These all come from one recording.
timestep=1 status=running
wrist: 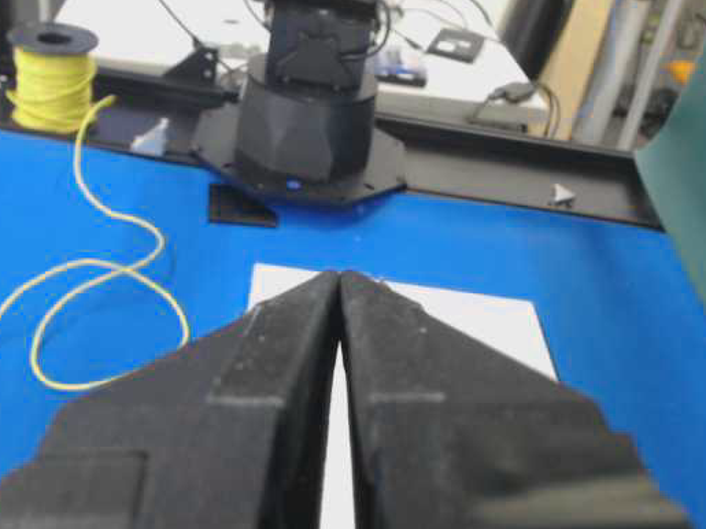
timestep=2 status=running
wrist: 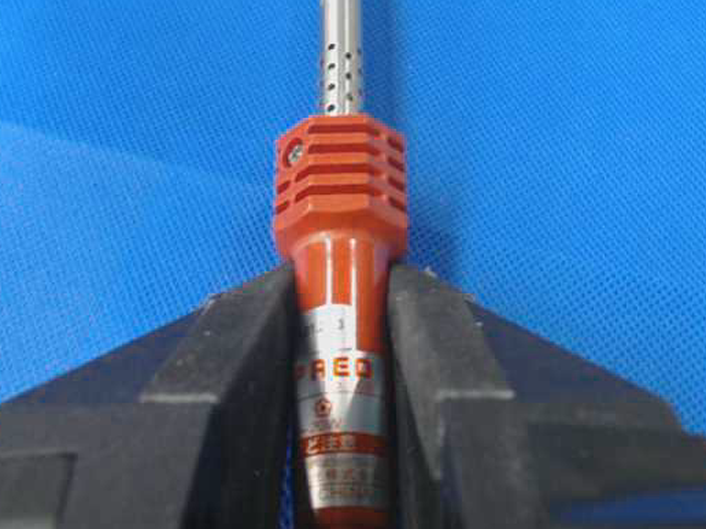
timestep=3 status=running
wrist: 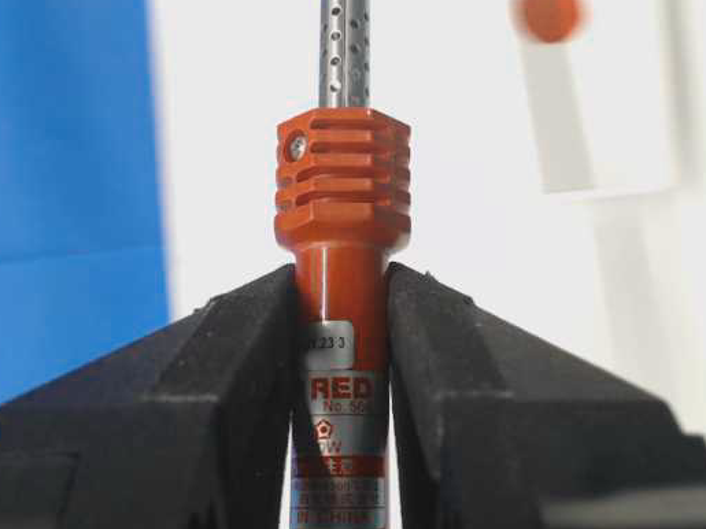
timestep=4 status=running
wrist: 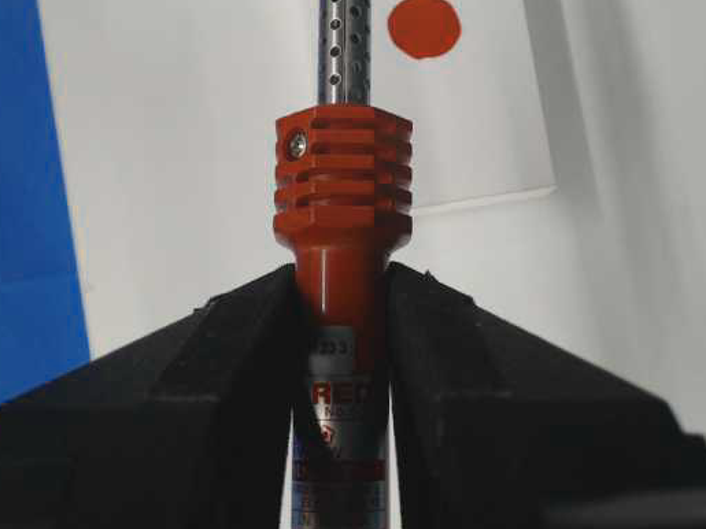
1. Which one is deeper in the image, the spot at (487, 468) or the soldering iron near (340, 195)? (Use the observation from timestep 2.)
The soldering iron near (340, 195)
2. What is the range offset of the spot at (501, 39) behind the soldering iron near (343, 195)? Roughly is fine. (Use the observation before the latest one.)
96 millimeters
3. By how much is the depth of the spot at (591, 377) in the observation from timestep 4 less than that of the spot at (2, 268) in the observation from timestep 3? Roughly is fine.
184 millimeters
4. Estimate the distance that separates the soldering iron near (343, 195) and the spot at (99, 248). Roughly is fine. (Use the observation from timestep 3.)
147 millimeters
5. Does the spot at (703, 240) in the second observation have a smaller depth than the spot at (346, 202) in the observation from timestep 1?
Yes
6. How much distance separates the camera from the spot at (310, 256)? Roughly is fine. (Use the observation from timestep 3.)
148 millimeters
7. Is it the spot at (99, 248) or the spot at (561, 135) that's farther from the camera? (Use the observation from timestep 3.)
The spot at (99, 248)
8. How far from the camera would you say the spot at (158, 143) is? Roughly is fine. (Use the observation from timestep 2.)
178 millimeters
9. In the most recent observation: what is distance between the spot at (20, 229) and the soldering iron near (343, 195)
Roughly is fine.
165 millimeters
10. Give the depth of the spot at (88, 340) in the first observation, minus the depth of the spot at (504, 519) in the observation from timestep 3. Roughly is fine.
496 millimeters
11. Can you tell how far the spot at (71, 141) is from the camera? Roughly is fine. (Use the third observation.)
275 millimeters
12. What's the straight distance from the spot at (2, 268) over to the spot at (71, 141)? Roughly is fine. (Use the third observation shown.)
44 millimeters
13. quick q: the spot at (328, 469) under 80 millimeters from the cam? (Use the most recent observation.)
No
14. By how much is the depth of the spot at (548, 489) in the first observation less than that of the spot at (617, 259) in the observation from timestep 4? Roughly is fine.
183 millimeters
